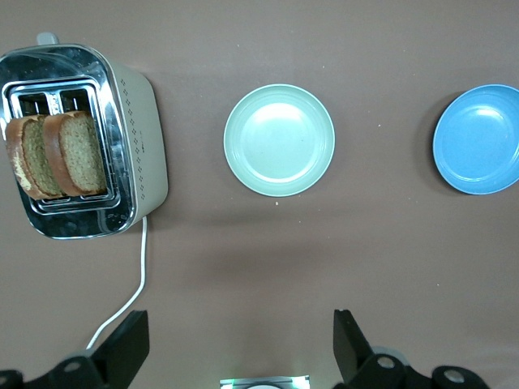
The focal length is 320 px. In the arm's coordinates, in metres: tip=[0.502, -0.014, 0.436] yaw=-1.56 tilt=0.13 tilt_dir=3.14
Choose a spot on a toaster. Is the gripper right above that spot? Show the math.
Toaster: at (142, 130)
Spot straight below the gripper: (256, 180)
Offset right in the picture ~ -0.167 m
Offset up in the picture ~ 0.096 m
Picture right, in the arm's axes = (cos(yaw), sin(yaw)) = (cos(-1.56), sin(-1.56)) = (0.011, -1.000)
Picture up, in the arm's axes = (-sin(yaw), cos(yaw)) = (1.000, 0.011)
Move = offset right * picture right + offset up * picture up = -0.167 * (0.011, -1.000) + 0.096 * (1.000, 0.011) = (0.094, 0.168) m
Goal = tip + move = (0.502, -0.014) + (0.094, 0.168) = (0.596, 0.154) m
Length of the move = sqrt(0.094**2 + 0.168**2) = 0.193 m
Lined up (within 0.02 m)? 0.193 >= 0.02, so no
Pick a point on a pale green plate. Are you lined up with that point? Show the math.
Pale green plate: at (280, 139)
Spot straight below the gripper: (256, 180)
Offset right in the picture ~ 0.045 m
Offset up in the picture ~ 0.074 m
Picture right, in the arm's axes = (cos(yaw), sin(yaw)) = (cos(-1.56), sin(-1.56)) = (0.011, -1.000)
Picture up, in the arm's axes = (-sin(yaw), cos(yaw)) = (1.000, 0.011)
Move = offset right * picture right + offset up * picture up = 0.045 * (0.011, -1.000) + 0.074 * (1.000, 0.011) = (0.074, -0.044) m
Goal = tip + move = (0.502, -0.014) + (0.074, -0.044) = (0.576, -0.058) m
Length of the move = sqrt(0.074**2 + (-0.044)**2) = 0.086 m
Lined up (within 0.02 m)? 0.086 >= 0.02, so no
